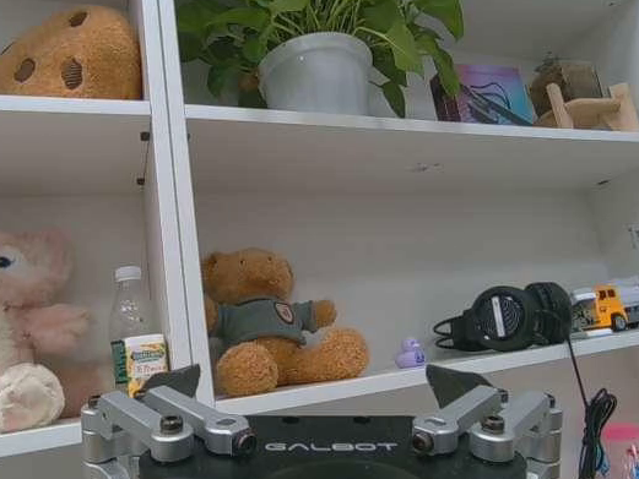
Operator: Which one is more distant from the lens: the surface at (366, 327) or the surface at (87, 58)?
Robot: the surface at (366, 327)
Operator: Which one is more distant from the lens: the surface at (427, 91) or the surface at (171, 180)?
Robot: the surface at (427, 91)
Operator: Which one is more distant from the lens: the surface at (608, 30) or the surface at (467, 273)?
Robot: the surface at (608, 30)
